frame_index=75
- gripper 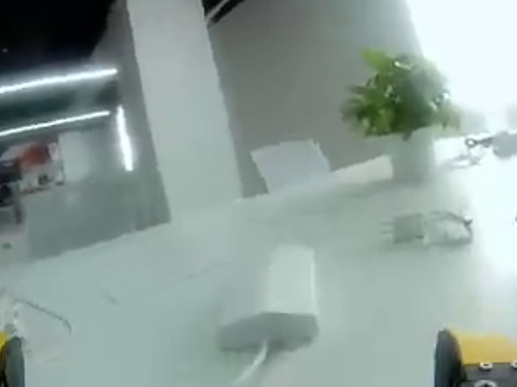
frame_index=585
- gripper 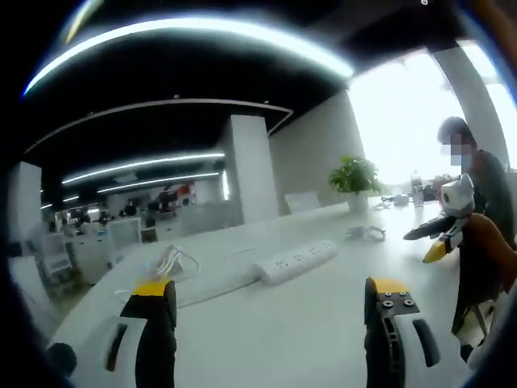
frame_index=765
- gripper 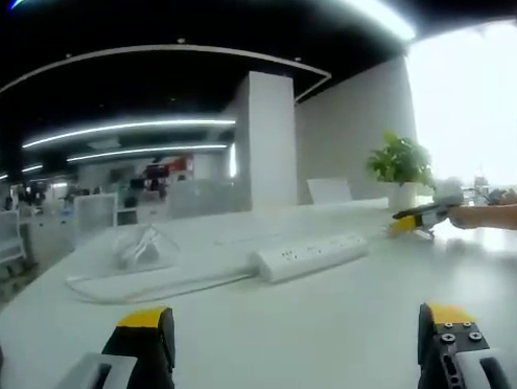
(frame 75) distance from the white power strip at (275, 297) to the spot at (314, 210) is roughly 0.53 metres
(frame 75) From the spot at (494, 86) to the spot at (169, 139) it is 2.28 metres.
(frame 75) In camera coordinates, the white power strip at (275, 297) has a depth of 0.35 metres.
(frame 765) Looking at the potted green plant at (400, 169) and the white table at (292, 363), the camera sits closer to the white table.
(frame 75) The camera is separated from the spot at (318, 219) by 0.75 metres.
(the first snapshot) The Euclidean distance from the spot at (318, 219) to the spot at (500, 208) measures 0.37 metres.
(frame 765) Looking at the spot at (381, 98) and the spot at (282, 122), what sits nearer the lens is the spot at (381, 98).
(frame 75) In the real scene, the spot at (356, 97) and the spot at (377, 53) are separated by 0.14 metres, point to point.
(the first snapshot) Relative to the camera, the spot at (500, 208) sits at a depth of 0.49 metres.
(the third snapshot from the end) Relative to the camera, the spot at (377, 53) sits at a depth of 0.94 metres.
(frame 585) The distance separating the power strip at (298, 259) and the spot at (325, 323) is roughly 0.18 metres.
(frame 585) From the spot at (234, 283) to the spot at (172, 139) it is 3.70 metres.
